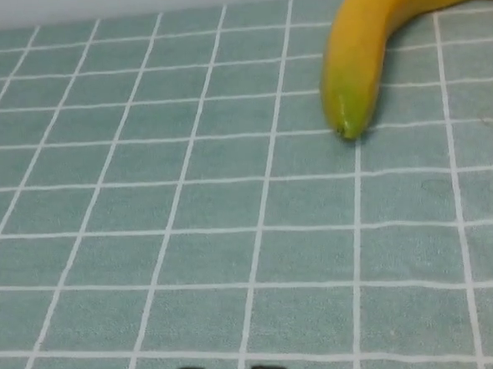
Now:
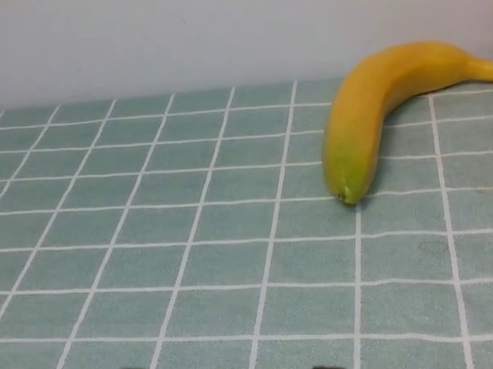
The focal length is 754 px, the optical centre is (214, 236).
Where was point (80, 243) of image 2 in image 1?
[66, 182]
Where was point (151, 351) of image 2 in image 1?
[143, 301]
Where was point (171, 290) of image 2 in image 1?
[162, 234]
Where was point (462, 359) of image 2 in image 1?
[465, 307]
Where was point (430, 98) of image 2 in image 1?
[435, 17]
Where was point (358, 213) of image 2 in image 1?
[358, 149]
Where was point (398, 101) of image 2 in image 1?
[401, 21]
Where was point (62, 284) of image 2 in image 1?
[48, 227]
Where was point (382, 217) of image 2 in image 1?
[383, 153]
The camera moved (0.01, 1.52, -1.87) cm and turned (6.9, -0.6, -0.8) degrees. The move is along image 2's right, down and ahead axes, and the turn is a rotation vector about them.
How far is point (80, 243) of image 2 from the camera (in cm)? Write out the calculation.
Match in image 1: (66, 182)
Lens distortion: small
Corrected for the turn = (66, 182) rotated by (-6.9, 0.6, 0.8) degrees = (75, 271)
Shift in y = 271 − 243 = 28 px
Pixels from centre = 271 − 236 = 35 px
Depth = (focal length × move down − pixels from centre × move ahead) / shift = (754 × 1.52 − 35 × (-1.87)) / 28 = (1146.08 − (-65.45)) / 28 = 1211.53 / 28 = 43.3 cm
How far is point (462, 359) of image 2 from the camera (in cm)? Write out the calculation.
Match in image 1: (465, 307)
Lens distortion: small
Corrected for the turn = (465, 307) rotated by (-6.9, 0.6, 0.8) degrees = (477, 404)
Shift in y = 404 − 359 = 45 px
Pixels from centre = 404 − 236 = 168 px
Depth = (focal length × move down − pixels from centre × move ahead) / shift = (754 × 1.52 − 168 × (-1.87)) / 45 = (1146.08 − (-314.16)) / 45 = 1460.24 / 45 = 32.4 cm
